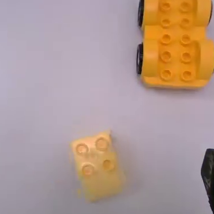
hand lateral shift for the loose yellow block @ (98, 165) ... 0.2 inches right
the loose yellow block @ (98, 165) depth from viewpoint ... 6.6 inches
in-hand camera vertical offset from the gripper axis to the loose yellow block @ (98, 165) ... 2.3 inches down
